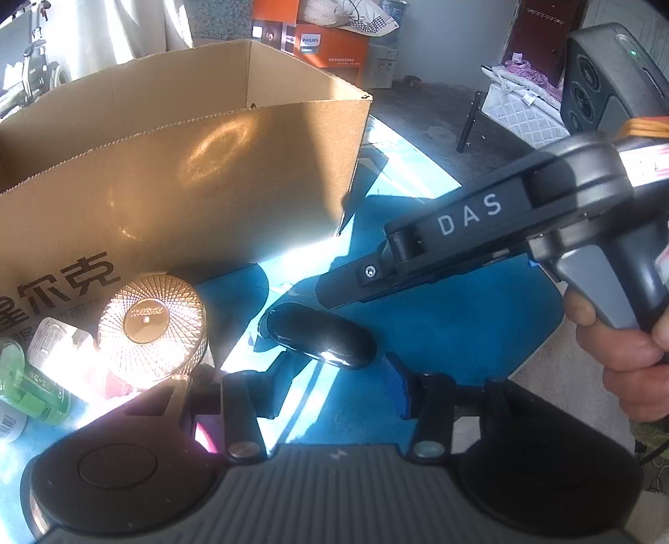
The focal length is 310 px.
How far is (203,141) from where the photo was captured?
0.122 m

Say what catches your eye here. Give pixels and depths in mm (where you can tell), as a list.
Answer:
- black oval fob (318,335): 176 mm
- open cardboard box (188,180)
- gold patterned lid (151,327)
- green bottle (29,389)
- blue table (439,335): 202 mm

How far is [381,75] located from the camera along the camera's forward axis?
194.2cm

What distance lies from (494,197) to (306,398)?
13.5 centimetres

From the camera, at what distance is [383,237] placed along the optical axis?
0.826 ft

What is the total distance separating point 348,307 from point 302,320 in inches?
1.47

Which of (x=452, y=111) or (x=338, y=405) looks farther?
(x=452, y=111)

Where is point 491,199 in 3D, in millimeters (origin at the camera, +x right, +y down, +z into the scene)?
(52, -28, 94)

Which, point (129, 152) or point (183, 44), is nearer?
point (129, 152)

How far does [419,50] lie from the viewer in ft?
6.760

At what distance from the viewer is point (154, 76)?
215 mm

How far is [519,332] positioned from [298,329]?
0.170 m

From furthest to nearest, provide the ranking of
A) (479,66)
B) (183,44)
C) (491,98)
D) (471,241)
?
(479,66) > (491,98) > (183,44) > (471,241)

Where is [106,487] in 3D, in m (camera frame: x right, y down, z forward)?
(-0.046, 0.041, 0.039)

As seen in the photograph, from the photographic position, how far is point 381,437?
15.5 cm

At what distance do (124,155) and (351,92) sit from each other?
0.127m

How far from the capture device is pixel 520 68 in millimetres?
1022

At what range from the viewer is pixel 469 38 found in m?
2.141
